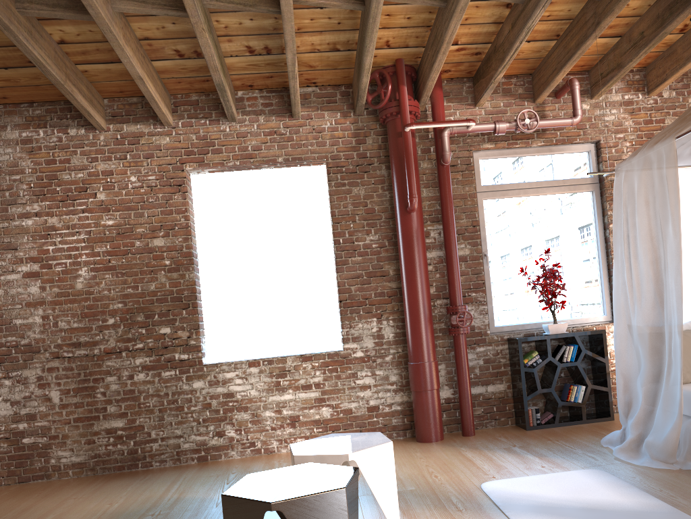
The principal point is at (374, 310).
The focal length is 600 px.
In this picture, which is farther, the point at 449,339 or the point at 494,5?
the point at 449,339

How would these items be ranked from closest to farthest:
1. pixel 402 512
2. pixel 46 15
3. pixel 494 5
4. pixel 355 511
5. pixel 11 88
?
1. pixel 355 511
2. pixel 402 512
3. pixel 46 15
4. pixel 494 5
5. pixel 11 88

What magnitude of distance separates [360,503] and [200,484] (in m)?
1.54

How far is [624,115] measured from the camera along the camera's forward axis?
19.3 feet

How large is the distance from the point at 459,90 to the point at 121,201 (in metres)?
3.32

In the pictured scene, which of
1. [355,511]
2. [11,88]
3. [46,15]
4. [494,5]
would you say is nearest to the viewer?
[355,511]

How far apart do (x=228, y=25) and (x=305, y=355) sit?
9.22 feet

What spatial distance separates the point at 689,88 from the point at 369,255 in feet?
12.0

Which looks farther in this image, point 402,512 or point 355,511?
point 402,512

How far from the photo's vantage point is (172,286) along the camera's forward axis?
17.8ft

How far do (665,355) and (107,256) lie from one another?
4676mm

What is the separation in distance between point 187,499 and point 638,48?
506cm

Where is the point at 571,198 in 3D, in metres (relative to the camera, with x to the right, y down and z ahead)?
(1.95, -1.12, 5.92)

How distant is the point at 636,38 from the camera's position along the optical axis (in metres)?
5.01

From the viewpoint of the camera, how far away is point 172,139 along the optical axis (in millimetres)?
5460

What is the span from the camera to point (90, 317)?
536 centimetres

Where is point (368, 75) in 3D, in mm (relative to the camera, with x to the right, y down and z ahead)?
(-66, -1922, 4860)

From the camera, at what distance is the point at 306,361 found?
218 inches

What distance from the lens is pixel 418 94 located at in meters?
5.50

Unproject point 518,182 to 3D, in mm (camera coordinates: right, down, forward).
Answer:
(1410, -1270, 5873)

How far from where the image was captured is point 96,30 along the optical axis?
170 inches

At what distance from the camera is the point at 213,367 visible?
5.45m

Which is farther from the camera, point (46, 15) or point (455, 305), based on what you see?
point (455, 305)
